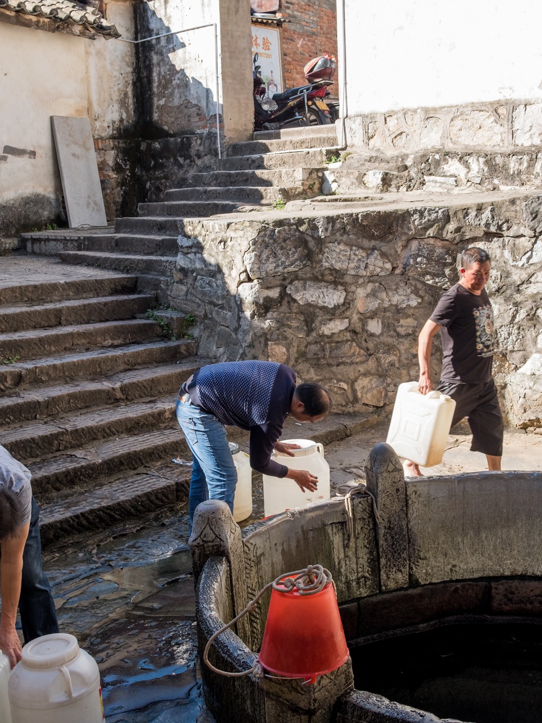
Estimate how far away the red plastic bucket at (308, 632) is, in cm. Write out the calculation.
Edges: (309, 593), (309, 684)
Actual size ≈ 26.8 cm
Size in pixels = 684 - 593 = 91 px
Focal length ≈ 810 px
Depth = focal length · actual size / size in pixels = 810 · 26.8 / 91 = 238.5 cm
